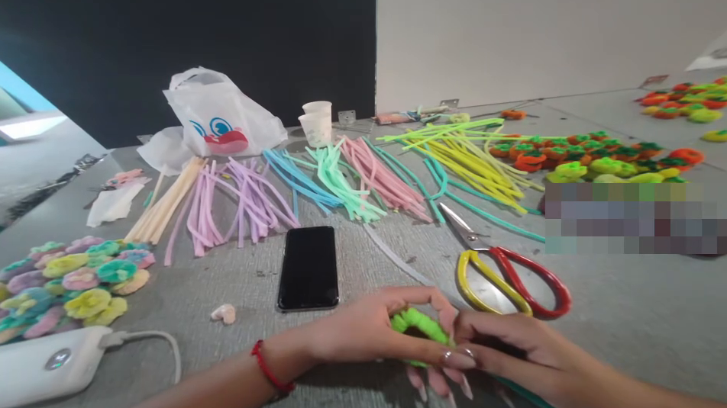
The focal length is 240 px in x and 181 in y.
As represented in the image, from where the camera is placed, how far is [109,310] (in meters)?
0.244

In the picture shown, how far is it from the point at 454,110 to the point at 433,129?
172 mm

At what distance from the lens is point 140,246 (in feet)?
1.063

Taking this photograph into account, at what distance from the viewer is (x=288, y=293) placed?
10.37 inches

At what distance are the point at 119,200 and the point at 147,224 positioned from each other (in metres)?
0.138

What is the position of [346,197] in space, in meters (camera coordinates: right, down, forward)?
(-0.029, -0.015, 0.385)

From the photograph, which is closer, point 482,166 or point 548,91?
point 482,166

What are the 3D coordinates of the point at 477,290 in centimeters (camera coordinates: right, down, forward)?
(12.2, 12.4, 27.7)

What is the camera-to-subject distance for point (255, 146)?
1.788 feet

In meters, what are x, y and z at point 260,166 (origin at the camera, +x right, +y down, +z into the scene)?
(-0.229, -0.109, 0.507)

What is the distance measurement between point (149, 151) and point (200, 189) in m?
0.302

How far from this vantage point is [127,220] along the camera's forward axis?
40.0 centimetres

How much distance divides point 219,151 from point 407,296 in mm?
572

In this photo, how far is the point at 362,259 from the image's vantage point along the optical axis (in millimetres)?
313

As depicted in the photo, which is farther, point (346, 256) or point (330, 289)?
point (346, 256)

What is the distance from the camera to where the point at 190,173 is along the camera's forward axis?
487 millimetres

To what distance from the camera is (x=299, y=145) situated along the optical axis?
60.0cm

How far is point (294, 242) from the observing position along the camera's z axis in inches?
12.85

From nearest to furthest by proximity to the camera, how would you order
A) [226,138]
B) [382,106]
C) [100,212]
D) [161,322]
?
[161,322], [100,212], [226,138], [382,106]

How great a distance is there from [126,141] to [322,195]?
2.337 feet

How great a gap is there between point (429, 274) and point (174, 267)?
34.4 cm

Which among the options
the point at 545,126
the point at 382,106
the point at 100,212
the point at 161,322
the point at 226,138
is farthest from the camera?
the point at 382,106

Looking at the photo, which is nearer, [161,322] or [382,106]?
[161,322]
